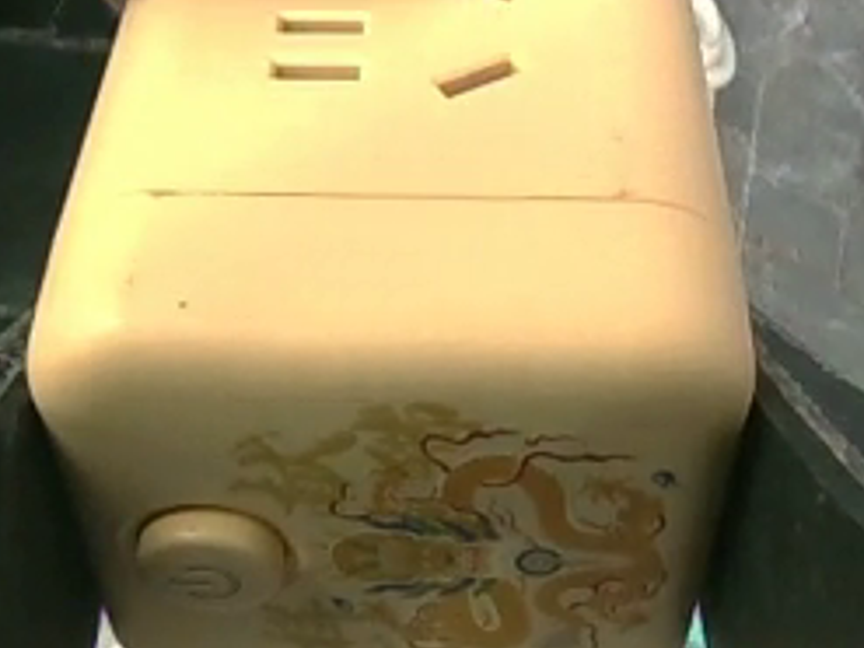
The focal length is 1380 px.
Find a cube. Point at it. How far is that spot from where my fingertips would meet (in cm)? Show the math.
Where the fingertips would meet: at (402, 318), depth ≈ 14.9 cm
Cube: at (390, 295), depth ≈ 10.2 cm
Forward = object depth − fingertip depth = 10.2 − 14.9 = -4.7 cm
Right of the fingertips ≈ 0.0 cm
Down from the fingertips ≈ -0.8 cm
Total distance = √(forward² + right² + down²) = √((-4.7)² + 0.0² + (-0.8)²) = 4.8 cm
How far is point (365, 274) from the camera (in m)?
0.104
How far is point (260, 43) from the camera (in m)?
0.124
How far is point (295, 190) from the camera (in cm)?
11.0
